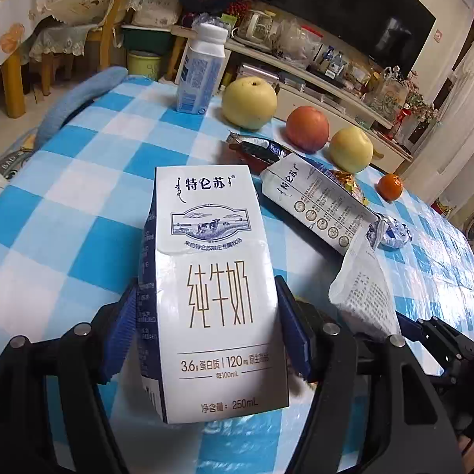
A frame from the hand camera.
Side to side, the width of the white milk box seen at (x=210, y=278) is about 0.06 meters.
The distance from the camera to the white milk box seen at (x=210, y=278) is 0.10 meters.
